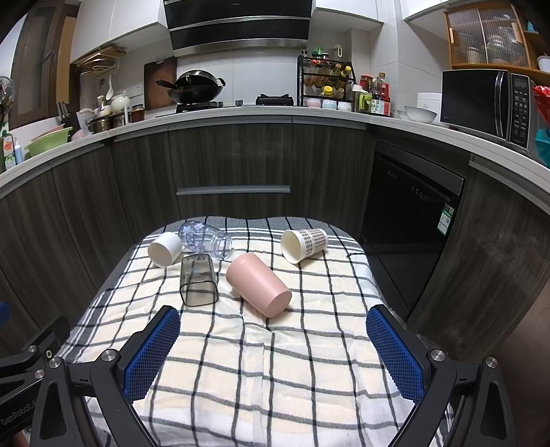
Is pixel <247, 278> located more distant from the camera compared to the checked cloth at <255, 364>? yes
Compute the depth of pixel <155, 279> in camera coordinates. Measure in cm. About 42.5 centimetres.
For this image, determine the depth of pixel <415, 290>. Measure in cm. Estimated at 64.4 centimetres.
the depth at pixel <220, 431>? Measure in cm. About 18.0 centimetres from the camera.
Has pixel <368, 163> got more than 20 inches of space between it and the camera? yes
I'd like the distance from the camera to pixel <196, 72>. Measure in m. Its depth is about 0.979 metres.
